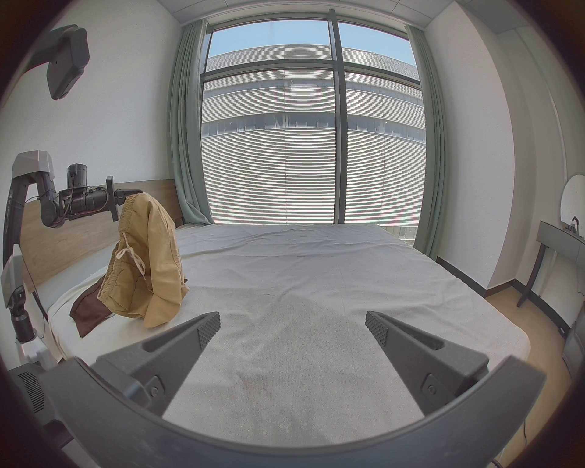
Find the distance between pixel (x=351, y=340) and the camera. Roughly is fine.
33 cm, roughly.
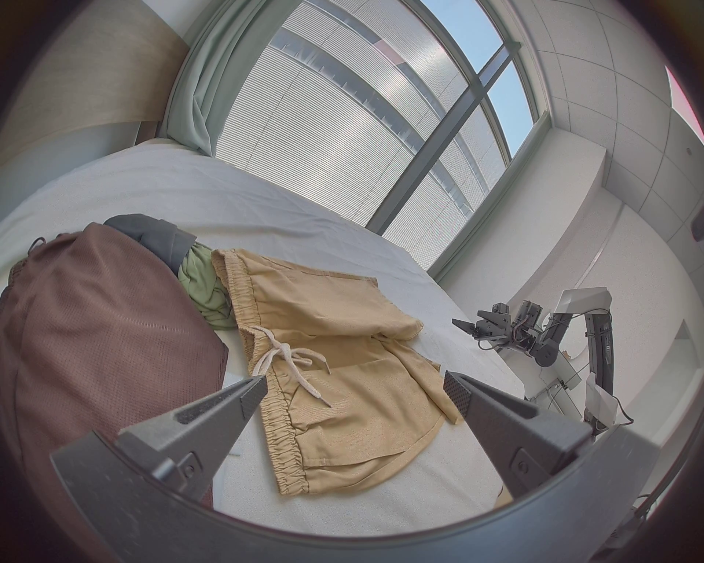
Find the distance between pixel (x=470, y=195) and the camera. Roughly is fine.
167 cm, roughly.
